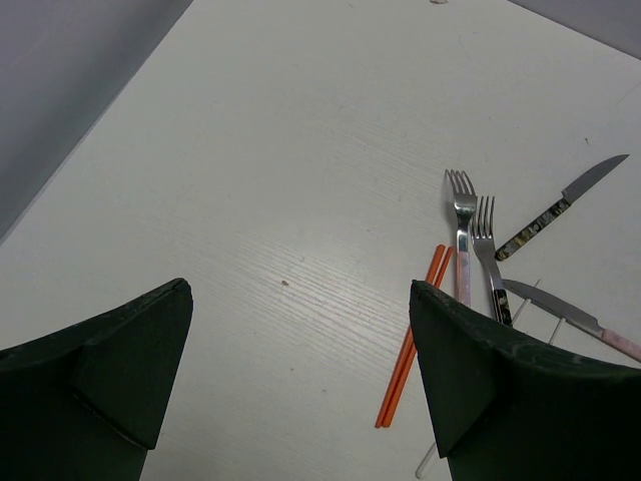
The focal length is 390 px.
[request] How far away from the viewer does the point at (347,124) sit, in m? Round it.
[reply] 0.44
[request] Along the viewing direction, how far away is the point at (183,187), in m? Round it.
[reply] 0.40
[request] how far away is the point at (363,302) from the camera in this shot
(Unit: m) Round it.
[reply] 0.38
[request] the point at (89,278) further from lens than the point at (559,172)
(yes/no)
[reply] no
